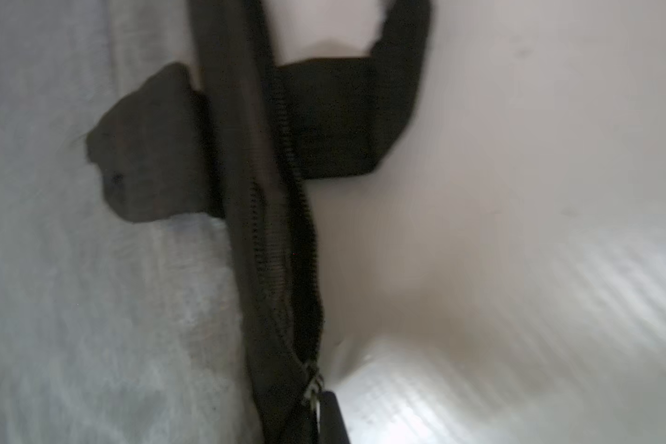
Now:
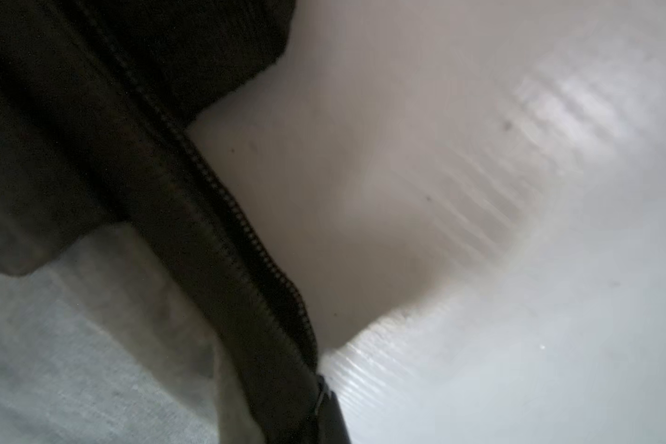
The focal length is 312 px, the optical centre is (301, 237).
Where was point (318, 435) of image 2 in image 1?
on the gripper
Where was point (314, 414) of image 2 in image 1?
on the gripper
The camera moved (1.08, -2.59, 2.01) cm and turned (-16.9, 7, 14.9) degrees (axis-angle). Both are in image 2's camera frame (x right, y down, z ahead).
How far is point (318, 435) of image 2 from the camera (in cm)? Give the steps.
In image 1: it moves with the camera, so can't triangulate
Depth ≈ 7.7 cm
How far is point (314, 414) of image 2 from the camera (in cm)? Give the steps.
In image 1: it moves with the camera, so can't triangulate
Depth ≈ 8.6 cm
